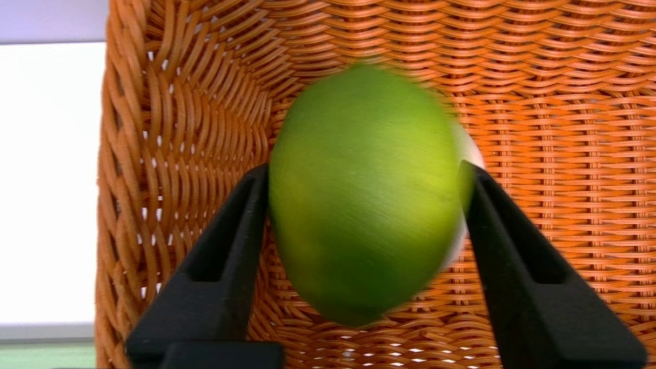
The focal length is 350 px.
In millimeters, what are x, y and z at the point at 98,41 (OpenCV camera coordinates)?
(-141, -88, 215)

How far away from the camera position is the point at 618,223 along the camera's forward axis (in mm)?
178

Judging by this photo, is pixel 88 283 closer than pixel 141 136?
No

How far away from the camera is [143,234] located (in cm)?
11.4

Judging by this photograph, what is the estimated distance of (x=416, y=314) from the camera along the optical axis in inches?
6.90

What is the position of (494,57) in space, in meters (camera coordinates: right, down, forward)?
(0.078, -0.059, 0.163)

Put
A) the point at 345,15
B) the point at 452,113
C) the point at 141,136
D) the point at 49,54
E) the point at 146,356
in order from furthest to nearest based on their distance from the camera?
the point at 49,54, the point at 452,113, the point at 345,15, the point at 141,136, the point at 146,356

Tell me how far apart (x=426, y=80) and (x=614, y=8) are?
0.254ft

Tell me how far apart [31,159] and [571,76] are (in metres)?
0.305

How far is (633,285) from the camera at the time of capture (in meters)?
0.174

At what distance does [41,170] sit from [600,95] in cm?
31.8

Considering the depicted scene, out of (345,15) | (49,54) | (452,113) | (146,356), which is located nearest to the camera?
(146,356)

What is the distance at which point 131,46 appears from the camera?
113mm

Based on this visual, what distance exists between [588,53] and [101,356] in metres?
0.229

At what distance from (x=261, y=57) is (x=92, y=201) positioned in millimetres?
135

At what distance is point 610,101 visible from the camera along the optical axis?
0.183 metres

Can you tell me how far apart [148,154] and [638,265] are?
0.232 meters

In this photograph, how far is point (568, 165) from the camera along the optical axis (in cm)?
18.1

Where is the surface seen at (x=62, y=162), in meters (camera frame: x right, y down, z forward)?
(-0.158, -0.013, 0.209)

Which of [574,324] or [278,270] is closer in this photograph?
[574,324]

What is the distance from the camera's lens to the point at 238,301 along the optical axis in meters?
0.085

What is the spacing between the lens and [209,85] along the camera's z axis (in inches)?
5.74

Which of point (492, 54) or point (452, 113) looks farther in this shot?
point (452, 113)
